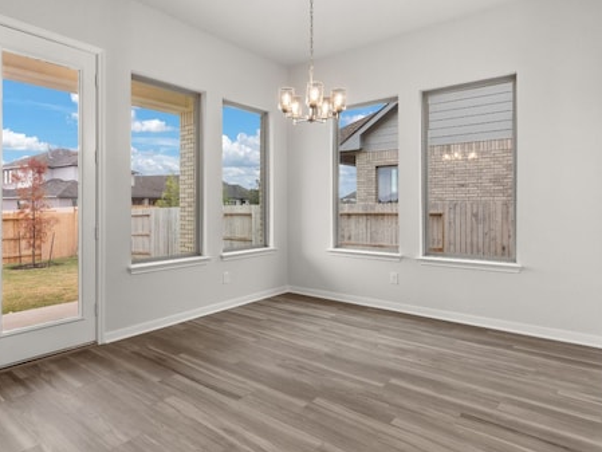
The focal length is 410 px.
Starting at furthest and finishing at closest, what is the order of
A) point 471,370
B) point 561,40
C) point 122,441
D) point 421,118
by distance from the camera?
point 421,118 → point 561,40 → point 471,370 → point 122,441

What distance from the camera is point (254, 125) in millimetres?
5114

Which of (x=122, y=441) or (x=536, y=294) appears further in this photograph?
(x=536, y=294)

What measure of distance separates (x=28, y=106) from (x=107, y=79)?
700mm

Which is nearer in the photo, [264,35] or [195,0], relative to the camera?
[195,0]

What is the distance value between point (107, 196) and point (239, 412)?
82.6 inches

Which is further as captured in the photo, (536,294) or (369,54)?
(369,54)

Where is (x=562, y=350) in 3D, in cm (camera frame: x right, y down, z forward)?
(207, 98, 351)

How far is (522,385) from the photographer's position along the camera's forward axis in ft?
9.32

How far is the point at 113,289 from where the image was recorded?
3.49 metres

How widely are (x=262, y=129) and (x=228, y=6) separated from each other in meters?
1.72

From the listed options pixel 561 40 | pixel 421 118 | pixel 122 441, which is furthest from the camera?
pixel 421 118

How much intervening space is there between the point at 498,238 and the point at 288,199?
97.9 inches

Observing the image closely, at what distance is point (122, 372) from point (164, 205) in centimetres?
171

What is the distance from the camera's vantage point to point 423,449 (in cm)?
209

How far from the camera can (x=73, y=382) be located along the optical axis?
2.67m

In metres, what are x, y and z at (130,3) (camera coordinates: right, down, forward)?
(-1.54, -2.01, 3.51)

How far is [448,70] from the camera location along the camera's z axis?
13.8 ft

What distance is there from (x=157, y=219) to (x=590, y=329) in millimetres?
3931

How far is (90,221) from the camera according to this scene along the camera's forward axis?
328cm

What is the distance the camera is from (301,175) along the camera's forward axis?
17.5 ft

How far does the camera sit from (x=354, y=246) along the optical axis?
5089 millimetres

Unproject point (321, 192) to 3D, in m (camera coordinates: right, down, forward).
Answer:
(0.24, -0.43, 5.17)
